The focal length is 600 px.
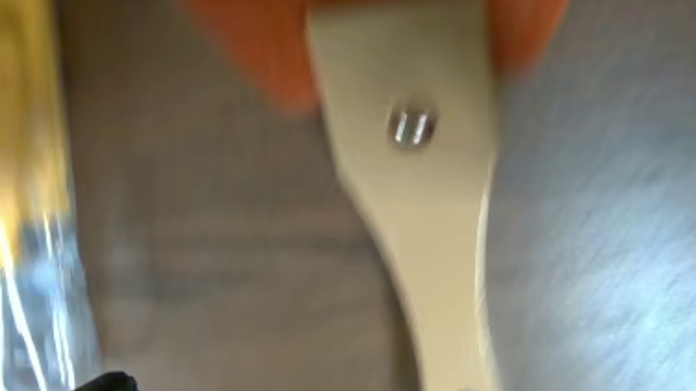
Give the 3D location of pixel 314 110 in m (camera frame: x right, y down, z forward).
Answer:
(-0.007, -0.020, 0.140)

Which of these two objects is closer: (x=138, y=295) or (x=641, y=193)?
(x=641, y=193)

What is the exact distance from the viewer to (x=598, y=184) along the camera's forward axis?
14.1cm

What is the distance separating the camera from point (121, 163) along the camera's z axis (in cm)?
15.0

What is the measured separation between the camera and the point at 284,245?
15.5cm

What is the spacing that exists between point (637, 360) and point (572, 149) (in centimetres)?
6.7

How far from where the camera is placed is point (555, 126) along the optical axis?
13.6 cm

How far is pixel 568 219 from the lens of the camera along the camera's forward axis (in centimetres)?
14.5

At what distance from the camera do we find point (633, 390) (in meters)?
0.164

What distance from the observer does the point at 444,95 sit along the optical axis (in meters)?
0.118

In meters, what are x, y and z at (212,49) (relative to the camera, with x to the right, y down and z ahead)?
(-0.029, -0.032, 0.136)

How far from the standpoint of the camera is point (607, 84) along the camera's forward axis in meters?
0.131

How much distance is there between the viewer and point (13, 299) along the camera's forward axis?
16.0cm

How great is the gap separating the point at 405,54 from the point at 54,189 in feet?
0.273

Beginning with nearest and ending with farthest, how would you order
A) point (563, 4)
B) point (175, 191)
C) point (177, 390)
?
point (563, 4), point (175, 191), point (177, 390)

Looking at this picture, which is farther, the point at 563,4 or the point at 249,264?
the point at 249,264

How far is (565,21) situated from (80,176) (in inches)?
4.66

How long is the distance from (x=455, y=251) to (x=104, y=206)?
0.086m

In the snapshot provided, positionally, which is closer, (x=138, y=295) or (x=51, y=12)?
(x=51, y=12)

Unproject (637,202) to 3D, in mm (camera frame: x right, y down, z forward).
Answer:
(72, 2, 142)

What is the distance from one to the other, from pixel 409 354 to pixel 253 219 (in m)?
0.056

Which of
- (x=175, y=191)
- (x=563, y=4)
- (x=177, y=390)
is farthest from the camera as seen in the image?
(x=177, y=390)

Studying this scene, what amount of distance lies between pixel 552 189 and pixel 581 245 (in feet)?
0.059
